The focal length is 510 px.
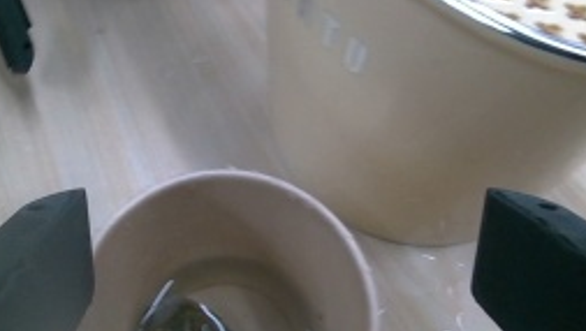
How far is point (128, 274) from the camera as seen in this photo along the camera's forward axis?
0.460 feet

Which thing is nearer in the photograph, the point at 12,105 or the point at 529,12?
the point at 529,12

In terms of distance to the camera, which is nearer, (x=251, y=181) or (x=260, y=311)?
(x=251, y=181)

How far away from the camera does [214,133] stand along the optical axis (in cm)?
24.0

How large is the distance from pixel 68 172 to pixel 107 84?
5.3cm

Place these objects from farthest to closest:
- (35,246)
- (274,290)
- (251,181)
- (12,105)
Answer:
(12,105)
(274,290)
(251,181)
(35,246)

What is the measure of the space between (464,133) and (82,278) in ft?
0.34

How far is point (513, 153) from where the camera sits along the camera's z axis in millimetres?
145

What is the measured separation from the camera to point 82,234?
0.08 metres

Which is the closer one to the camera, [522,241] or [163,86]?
[522,241]

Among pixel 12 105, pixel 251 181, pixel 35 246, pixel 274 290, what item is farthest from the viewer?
pixel 12 105

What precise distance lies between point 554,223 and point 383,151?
0.09 meters

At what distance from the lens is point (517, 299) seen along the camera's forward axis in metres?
0.08

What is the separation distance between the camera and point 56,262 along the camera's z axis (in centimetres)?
7.1

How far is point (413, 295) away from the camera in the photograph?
0.690 ft

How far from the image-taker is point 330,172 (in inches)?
7.88

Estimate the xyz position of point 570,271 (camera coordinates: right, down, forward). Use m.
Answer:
(0.037, 0.014, 0.071)

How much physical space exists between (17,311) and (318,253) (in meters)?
0.10

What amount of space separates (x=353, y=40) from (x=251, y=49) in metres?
0.14

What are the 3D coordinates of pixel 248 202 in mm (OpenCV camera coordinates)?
(-13, 11, 144)

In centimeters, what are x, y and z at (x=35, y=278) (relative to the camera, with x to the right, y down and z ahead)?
(-3.5, 1.5, 6.4)

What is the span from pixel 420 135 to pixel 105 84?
0.17 m

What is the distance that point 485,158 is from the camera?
0.491ft
